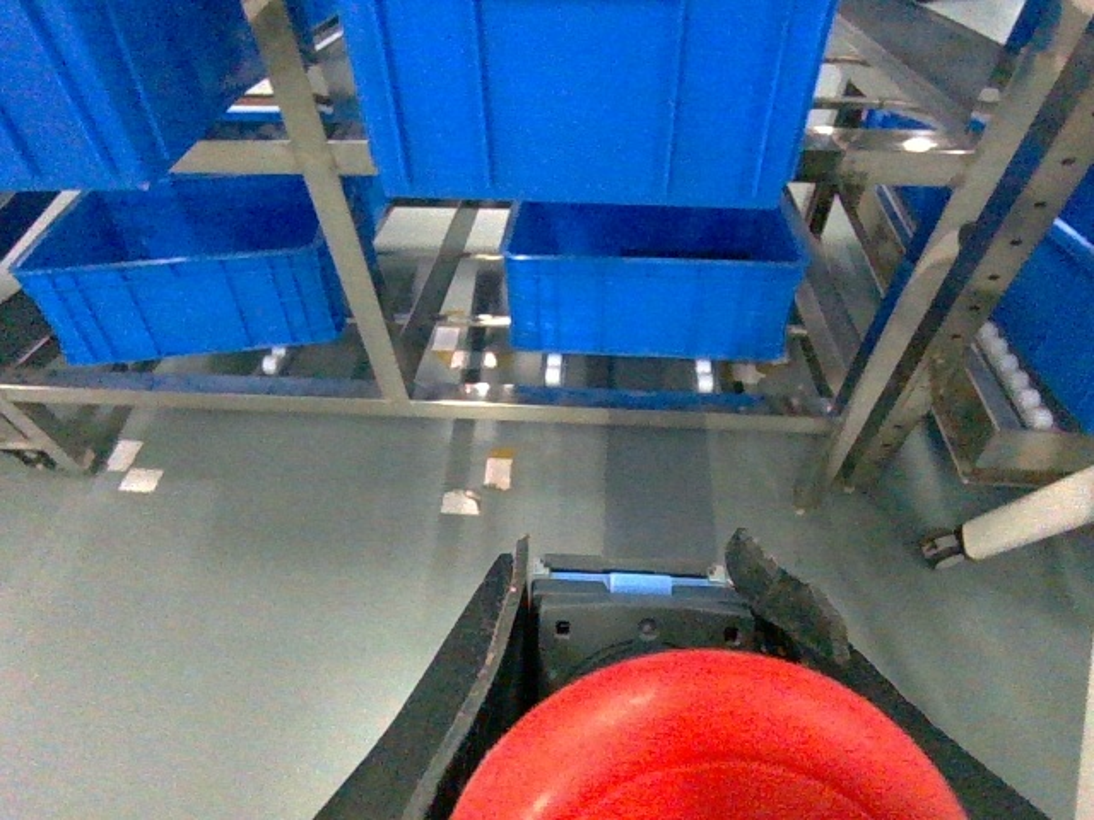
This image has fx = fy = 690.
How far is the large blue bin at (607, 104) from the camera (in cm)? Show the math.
True span ≈ 32.6 cm
Edges: (363, 104), (811, 104)
Span in the image = 811 - 363 = 448 px
Distance from the camera = focal length * true span / span in the image = 690 * 32.6 / 448 = 50.2 cm
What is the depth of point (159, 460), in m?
1.303
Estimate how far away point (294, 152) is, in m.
0.697
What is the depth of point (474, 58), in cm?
47.6
